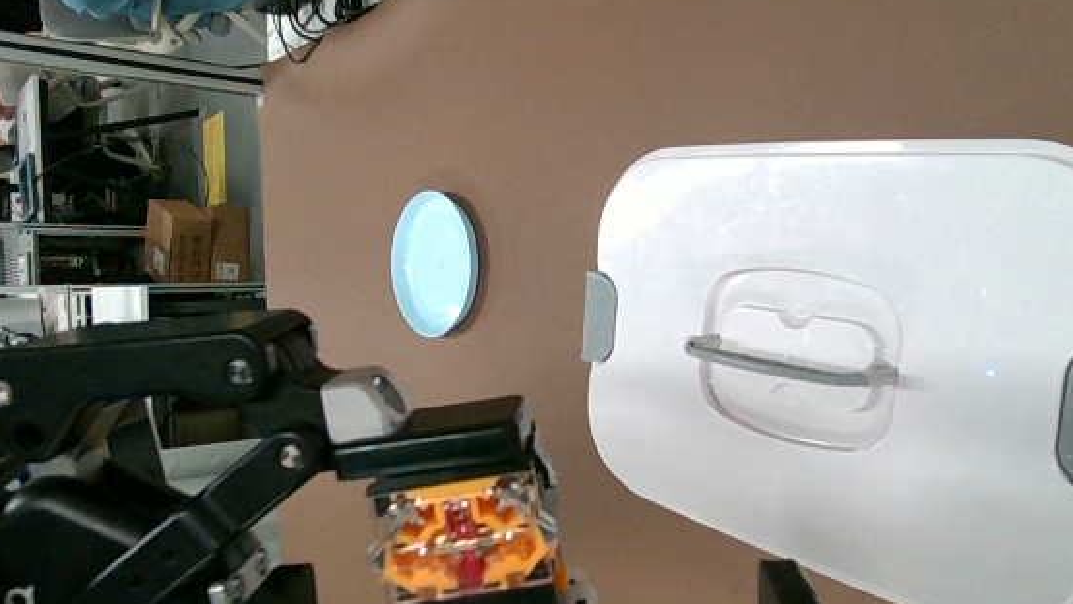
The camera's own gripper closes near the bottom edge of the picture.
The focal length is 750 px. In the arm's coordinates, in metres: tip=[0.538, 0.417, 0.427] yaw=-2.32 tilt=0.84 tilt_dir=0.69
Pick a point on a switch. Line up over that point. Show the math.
Switch: at (463, 546)
Spot straight below the gripper: (538, 575)
Offset right in the image ~ 0.000 m
Offset up in the image ~ 0.011 m
Image right, in the arm's axes = (cos(yaw), sin(yaw)) = (cos(-2.32), sin(-2.32)) = (-0.681, -0.732)
Image up, in the arm's axes = (-sin(yaw), cos(yaw)) = (0.732, -0.681)
Move = offset right * image right + offset up * image up = 0.000 * (-0.681, -0.732) + 0.011 * (0.732, -0.681) = (0.008, -0.007) m
Target = tip + move = (0.538, 0.417) + (0.008, -0.007) = (0.546, 0.410) m
Distance to move = sqrt(0.008**2 + (-0.007)**2) = 0.011 m
Lined up already (within 0.02 m)? 0.011 < 0.02, so yes
